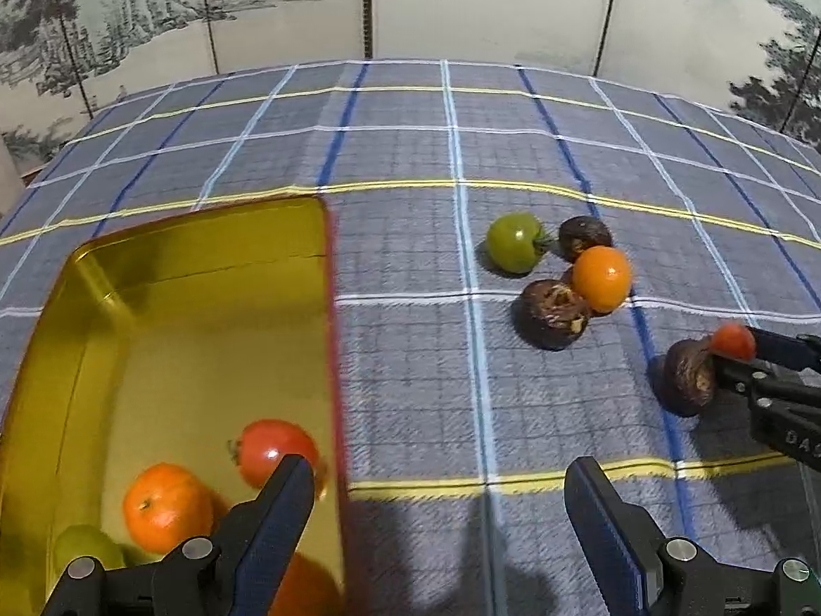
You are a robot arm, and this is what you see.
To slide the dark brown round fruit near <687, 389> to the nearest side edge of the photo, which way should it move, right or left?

right

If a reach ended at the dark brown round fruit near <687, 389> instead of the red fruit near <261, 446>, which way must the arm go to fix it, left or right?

left

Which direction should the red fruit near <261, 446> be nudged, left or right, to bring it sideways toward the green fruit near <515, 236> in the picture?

right

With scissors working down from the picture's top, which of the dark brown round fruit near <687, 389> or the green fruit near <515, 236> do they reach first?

the green fruit

